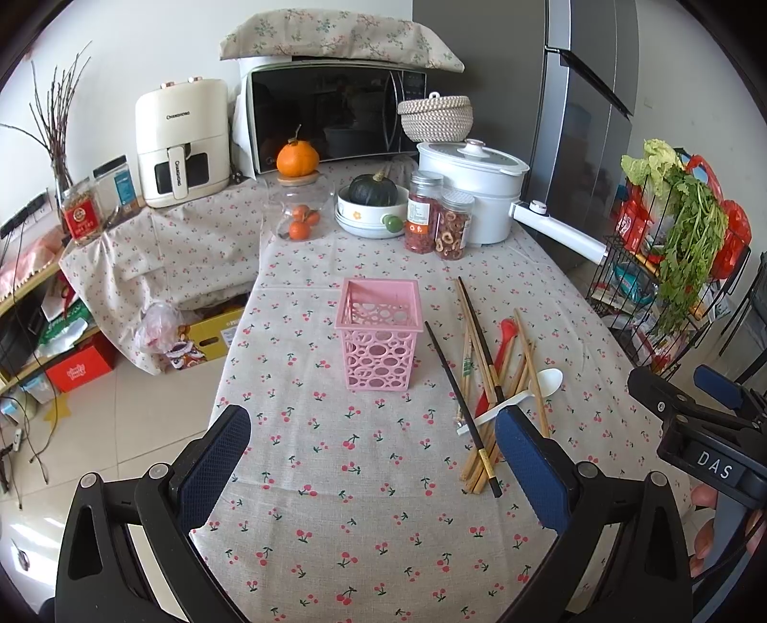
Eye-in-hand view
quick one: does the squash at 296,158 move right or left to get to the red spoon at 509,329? Right.
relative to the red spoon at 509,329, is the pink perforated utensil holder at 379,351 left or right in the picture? Left.
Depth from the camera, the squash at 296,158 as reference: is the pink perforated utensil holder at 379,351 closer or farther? Closer.
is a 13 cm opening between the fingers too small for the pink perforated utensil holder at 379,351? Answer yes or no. No.
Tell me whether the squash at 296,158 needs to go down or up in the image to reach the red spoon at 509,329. Down.
